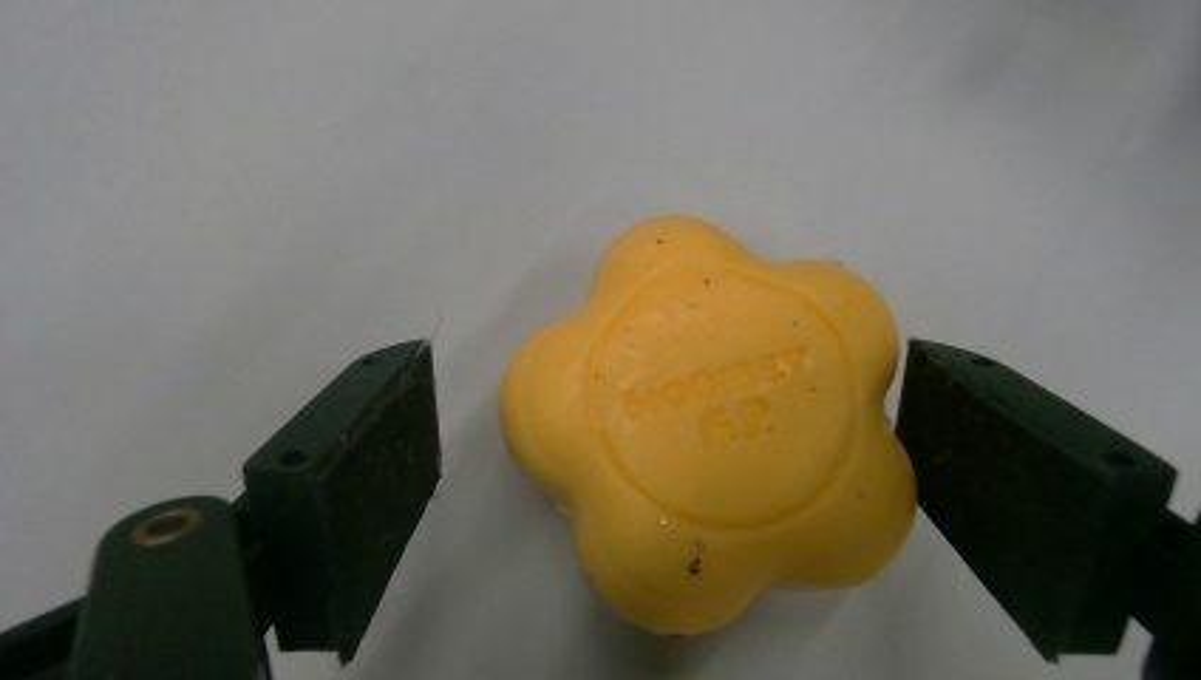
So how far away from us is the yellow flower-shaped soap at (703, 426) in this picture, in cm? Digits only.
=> 8.5
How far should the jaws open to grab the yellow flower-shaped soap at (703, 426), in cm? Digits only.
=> 5.8
